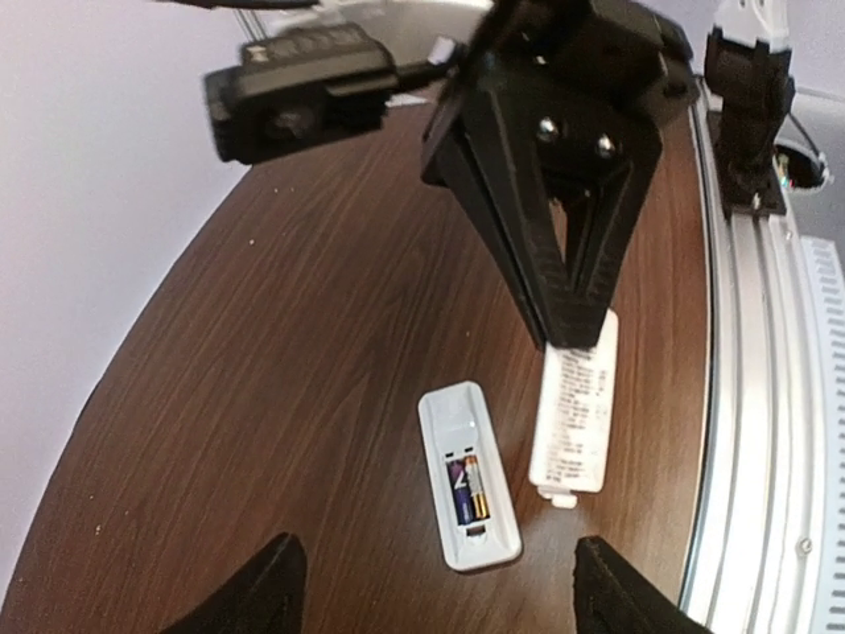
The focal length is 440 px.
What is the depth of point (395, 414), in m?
0.347
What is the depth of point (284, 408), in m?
0.382
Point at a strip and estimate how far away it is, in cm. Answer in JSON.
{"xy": [577, 423], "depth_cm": 11.8}
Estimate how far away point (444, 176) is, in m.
0.152
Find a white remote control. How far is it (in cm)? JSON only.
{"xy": [465, 448], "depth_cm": 29.1}
